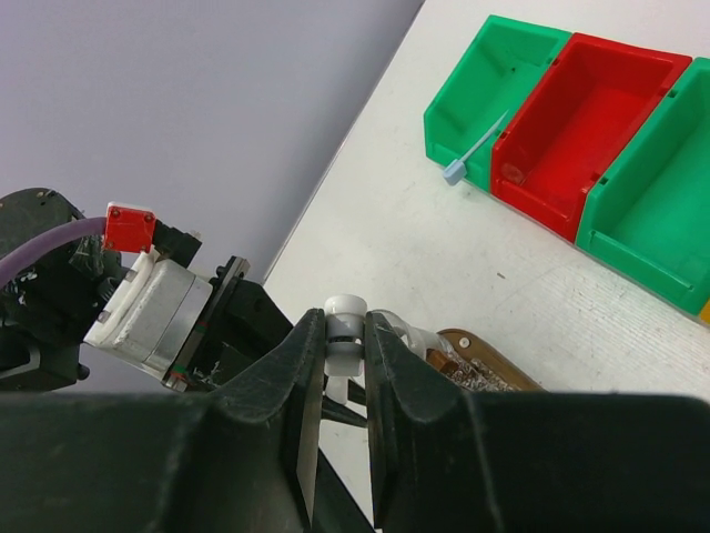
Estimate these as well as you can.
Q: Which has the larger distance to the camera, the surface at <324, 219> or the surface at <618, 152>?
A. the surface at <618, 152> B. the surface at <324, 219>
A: B.
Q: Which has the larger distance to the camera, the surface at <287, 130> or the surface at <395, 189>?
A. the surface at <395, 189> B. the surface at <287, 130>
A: B.
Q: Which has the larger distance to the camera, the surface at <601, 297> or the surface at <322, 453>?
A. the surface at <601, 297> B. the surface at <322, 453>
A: B.
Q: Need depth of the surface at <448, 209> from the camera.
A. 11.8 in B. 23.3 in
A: B.
